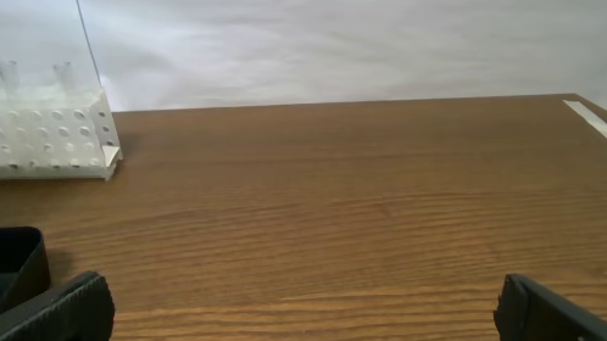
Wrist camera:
depth at the surface at [586, 241] - 36.9 cm
estimated depth of the surface at [162, 146] - 51.3 cm
distance between the surface at [268, 191] and the surface at [490, 261] - 22.6 cm
nearer to lens (the surface at [321, 123] / the surface at [490, 261]) - The surface at [490, 261]
the surface at [514, 66] depth from viewpoint - 63.8 cm
distance camera to the surface at [138, 85] - 58.5 cm
